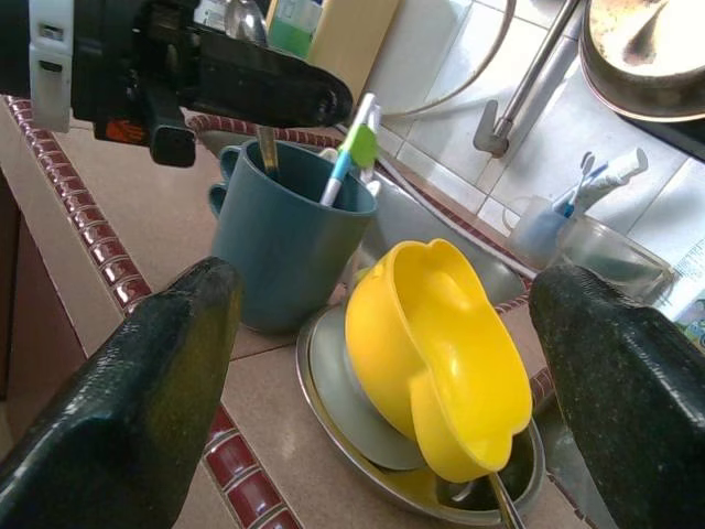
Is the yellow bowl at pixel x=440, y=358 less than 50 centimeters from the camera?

Yes

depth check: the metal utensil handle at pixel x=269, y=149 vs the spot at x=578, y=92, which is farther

The spot at x=578, y=92 sits farther back.

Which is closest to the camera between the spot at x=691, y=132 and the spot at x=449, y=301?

That would be the spot at x=449, y=301.

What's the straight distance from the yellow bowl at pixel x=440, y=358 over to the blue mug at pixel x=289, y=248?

approx 11.0 centimeters

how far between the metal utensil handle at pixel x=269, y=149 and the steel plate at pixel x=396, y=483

Straight line: 18.0 centimeters.

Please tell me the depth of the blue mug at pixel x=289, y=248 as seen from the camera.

That's 23.5 centimeters.

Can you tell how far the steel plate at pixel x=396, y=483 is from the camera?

Approximately 20.2 centimeters.

